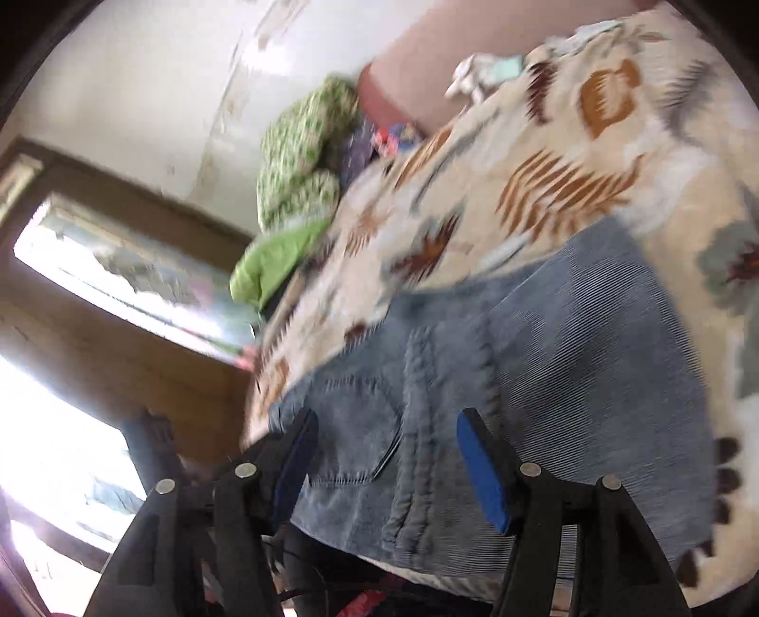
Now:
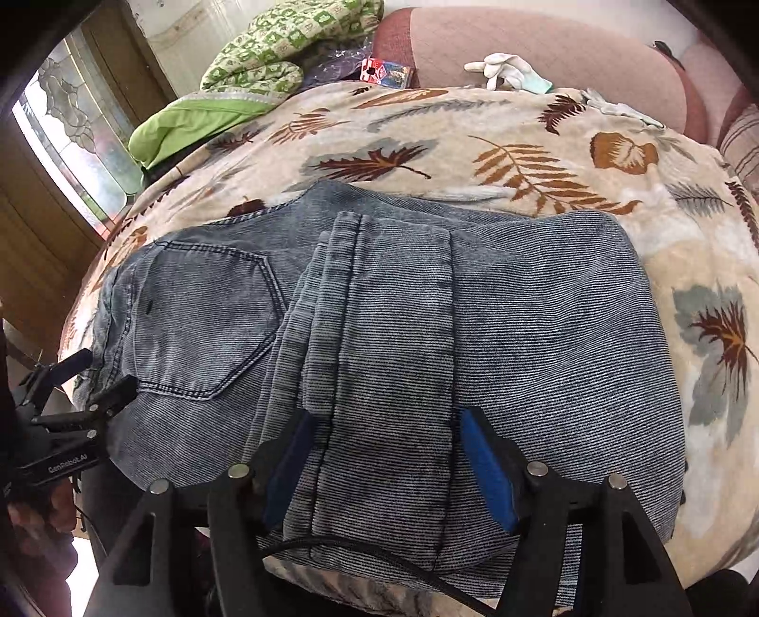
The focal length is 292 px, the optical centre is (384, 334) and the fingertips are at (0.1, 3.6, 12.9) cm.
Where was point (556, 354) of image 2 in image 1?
[578, 388]
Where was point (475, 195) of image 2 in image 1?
[502, 257]
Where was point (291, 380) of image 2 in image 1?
[412, 457]
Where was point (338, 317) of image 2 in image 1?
[428, 411]
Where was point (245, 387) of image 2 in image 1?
[391, 468]
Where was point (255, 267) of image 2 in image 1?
[375, 386]
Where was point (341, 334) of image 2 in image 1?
[432, 421]
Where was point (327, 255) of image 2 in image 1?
[413, 370]
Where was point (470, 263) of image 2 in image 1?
[502, 336]
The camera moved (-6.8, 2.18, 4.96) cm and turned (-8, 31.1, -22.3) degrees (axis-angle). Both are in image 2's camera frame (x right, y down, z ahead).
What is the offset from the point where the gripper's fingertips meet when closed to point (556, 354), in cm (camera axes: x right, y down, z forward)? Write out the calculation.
Match in image 1: (578, 388)
Lens distortion: noticeable, but triangulation still works here
Without the rotation = (578, 388) rotated by (8, -31.1, 22.3) degrees = (377, 371)
Shift in x = 377 − 556 = -179 px
Pixels from centre = 377 − 384 = -7 px
Depth = (focal length × move right − pixels from centre × move ahead) / shift = (292 × (-6.8) − (-7) × 4.96) / (-179) = (-1985.6 − (-34.72)) / (-179) = -1950.88 / (-179) = 10.9 cm
Right of the camera ≈ 7.3 cm
Down from the camera ≈ 0.8 cm
Offset = (right, down, depth) − fingertips = (7.3, 0.8, 10.9) − (0.1, 3.6, 12.9) = (7.2, -2.8, -2.0) cm
Would the fingertips close on that exact spot? no
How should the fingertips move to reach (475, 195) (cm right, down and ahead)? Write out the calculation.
Match in image 1: (502, 257)
Lens distortion: noticeable, but triangulation still works here
Without the rotation = (502, 257) rotated by (8, -31.1, 22.3) degrees = (369, 239)
Shift in x = 369 − 475 = -106 px
Pixels from centre = 369 − 384 = -15 px
Depth = (focal length × move right − pixels from centre × move ahead) / shift = (292 × (-6.8) − (-15) × 4.96) / (-106) = (-1985.6 − (-74.4)) / (-106) = -1911.2 / (-106) = 18.0 cm
Right of the camera ≈ 6.3 cm
Down from the camera ≈ -9.7 cm
Offset = (right, down, depth) − fingertips = (6.3, -9.7, 18.0) − (0.1, 3.6, 12.9) = (6.2, -13.3, 5.1) cm
Would the fingertips close on that exact spot? no
